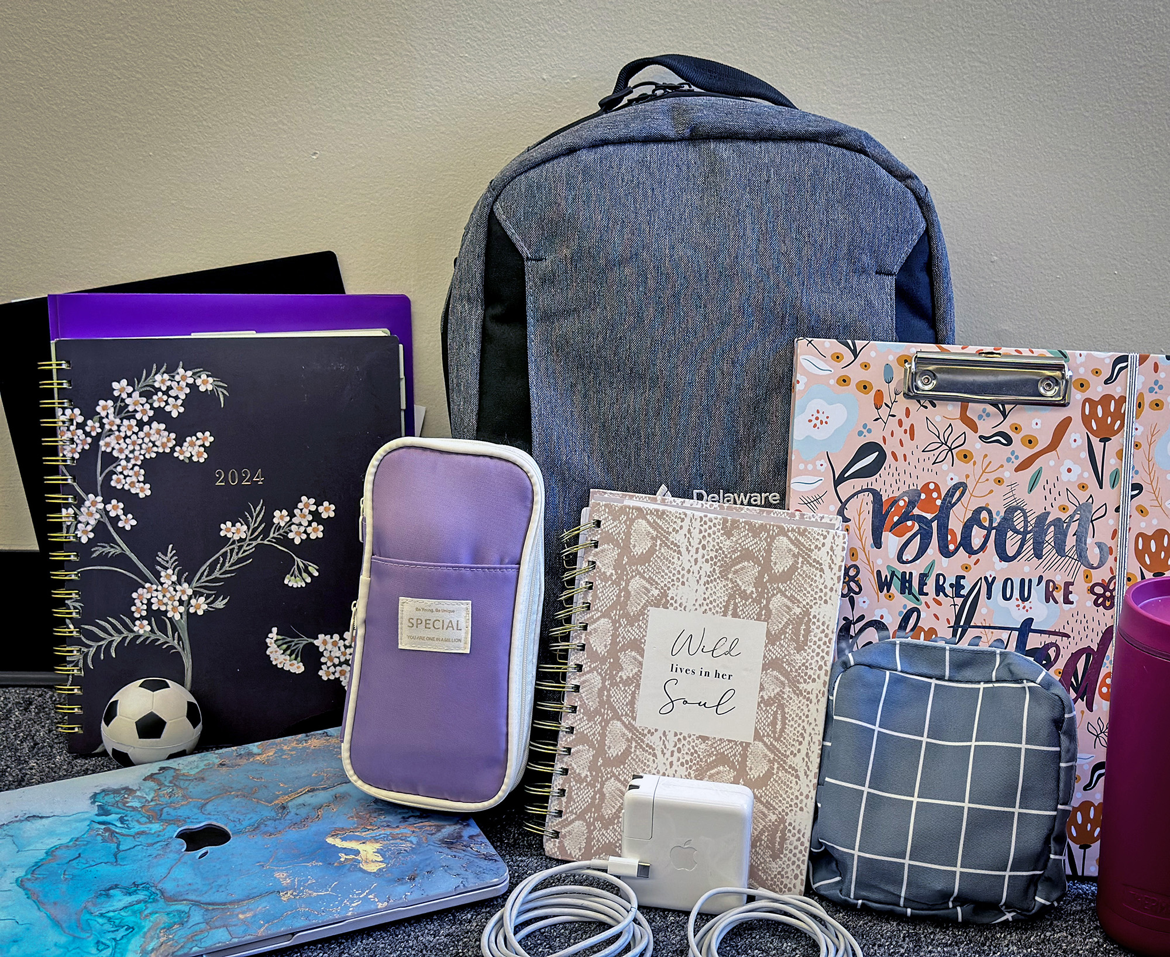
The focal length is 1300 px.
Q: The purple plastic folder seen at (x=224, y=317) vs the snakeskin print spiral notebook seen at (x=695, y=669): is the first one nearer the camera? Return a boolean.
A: false
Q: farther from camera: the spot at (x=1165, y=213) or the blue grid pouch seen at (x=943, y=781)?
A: spot at (x=1165, y=213)
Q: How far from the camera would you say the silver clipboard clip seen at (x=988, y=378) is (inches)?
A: 29.7
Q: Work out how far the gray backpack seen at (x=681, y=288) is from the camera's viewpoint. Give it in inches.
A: 31.1
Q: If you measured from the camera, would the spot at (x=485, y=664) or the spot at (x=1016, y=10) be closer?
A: spot at (x=485, y=664)
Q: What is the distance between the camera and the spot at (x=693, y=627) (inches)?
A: 29.2
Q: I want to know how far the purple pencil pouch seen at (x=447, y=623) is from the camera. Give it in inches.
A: 29.0
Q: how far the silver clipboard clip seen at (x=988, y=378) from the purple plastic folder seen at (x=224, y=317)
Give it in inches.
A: 19.4
